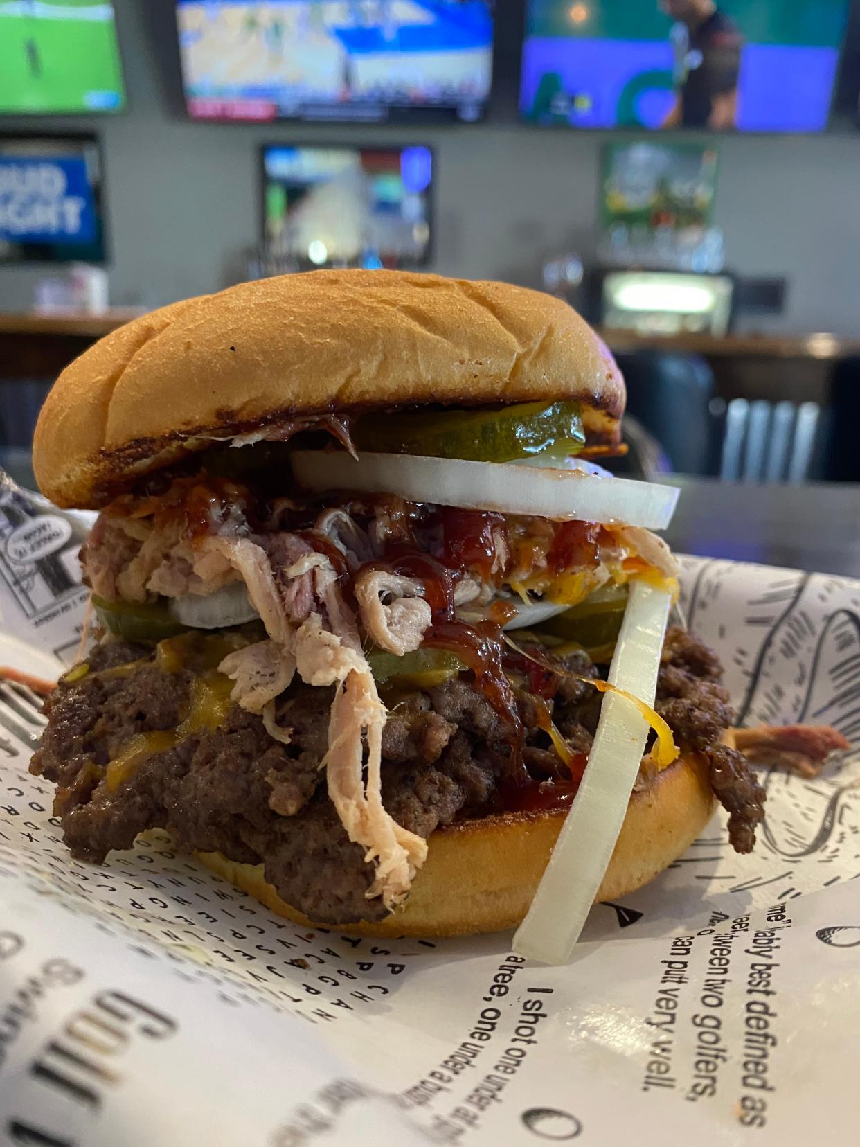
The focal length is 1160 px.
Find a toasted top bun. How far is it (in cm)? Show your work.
Position in the image: (309, 367)
Endpoints: (43, 408), (588, 326)
Span in the image = sqrt((588 - 43)^2 + (408 - 326)^2) = 551 px
Physical span ≈ 10.0 cm
Distance = focal length * physical span / span in the image = 1160 * 10.0 / 551 = 21.1 cm
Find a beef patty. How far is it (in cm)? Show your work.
Position in the image: (288, 778)
Endpoints: (36, 772), (730, 749)
Span in the image = sqrt((730 - 36)^2 + (772 - 749)^2) = 694 px
Physical span ≈ 12.6 cm
Distance = focal length * physical span / span in the image = 1160 * 12.6 / 694 = 21.1 cm
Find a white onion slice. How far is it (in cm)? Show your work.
Position in the image: (492, 487)
Endpoints: (293, 463), (674, 505)
Span in the image = sqrt((674 - 293)^2 + (505 - 463)^2) = 383 px
Physical span ≈ 7.5 cm
Distance = focal length * physical span / span in the image = 1160 * 7.5 / 383 = 22.7 cm
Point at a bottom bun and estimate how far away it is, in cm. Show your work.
Position in the image: (514, 861)
Endpoints: (234, 884), (711, 816)
Span in the image = sqrt((711 - 234)^2 + (884 - 816)^2) = 482 px
Physical span ≈ 8.7 cm
Distance = focal length * physical span / span in the image = 1160 * 8.7 / 482 = 20.9 cm
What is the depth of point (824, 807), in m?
0.26
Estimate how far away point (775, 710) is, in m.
0.30
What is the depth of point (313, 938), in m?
0.21
